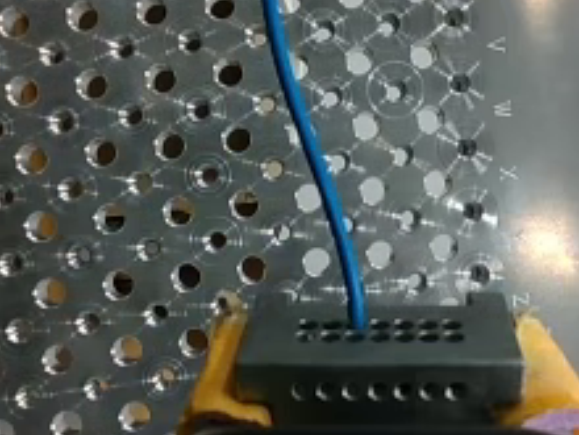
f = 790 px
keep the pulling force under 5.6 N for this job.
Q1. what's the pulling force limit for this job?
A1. 5.6 N

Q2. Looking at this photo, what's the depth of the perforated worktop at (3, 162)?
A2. Roughly 24.5 cm

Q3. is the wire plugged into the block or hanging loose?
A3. plugged into the block

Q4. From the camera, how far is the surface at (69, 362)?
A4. Roughly 24.5 cm

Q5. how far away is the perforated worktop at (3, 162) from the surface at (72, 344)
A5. Roughly 5.7 cm

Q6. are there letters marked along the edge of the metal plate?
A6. yes, there are letters along its right side.

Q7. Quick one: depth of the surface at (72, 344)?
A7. Roughly 24.5 cm

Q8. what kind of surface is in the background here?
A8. a metal plate full of holes

